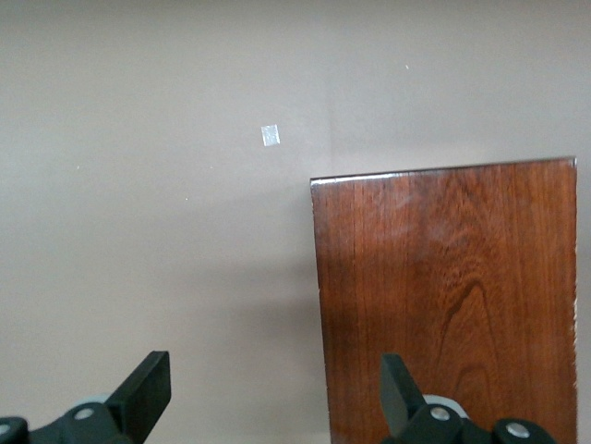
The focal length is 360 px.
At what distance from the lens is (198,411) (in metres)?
0.608

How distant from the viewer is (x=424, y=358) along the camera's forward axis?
0.366 m

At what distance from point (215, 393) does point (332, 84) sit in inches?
21.13

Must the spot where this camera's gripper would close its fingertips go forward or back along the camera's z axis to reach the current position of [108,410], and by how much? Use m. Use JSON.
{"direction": "back", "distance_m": 0.050}

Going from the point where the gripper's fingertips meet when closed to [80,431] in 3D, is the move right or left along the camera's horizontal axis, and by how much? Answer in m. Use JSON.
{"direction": "left", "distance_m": 0.050}

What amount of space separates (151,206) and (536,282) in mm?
527

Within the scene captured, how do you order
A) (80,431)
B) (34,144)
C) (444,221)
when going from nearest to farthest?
(80,431), (444,221), (34,144)

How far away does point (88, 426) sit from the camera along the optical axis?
0.331 ft

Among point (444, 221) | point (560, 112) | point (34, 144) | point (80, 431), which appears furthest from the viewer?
point (34, 144)

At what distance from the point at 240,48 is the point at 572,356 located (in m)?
0.571

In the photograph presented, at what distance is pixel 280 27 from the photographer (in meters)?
0.533

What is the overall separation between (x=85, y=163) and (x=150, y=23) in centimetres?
23.9

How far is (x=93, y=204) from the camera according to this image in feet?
1.889

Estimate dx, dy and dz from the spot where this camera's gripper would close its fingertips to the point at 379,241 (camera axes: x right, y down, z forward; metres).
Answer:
(0.090, -0.047, 0.190)

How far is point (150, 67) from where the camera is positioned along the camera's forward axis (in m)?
0.547

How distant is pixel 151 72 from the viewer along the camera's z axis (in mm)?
548

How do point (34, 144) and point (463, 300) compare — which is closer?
point (463, 300)

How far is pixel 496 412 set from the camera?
370mm

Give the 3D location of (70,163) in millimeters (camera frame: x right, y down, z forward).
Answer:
(-365, -101, 569)

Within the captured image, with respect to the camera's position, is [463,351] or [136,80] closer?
[463,351]

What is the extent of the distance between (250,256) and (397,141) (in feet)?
0.952

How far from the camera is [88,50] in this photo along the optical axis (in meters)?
0.548

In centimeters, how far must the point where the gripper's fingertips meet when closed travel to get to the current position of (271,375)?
47.1

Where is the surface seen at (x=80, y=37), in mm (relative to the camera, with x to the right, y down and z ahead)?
(-335, -290, 547)

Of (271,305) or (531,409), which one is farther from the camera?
(271,305)

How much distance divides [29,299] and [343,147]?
58.0 centimetres

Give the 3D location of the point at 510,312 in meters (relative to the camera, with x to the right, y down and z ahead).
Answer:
(0.214, 0.087, 0.358)
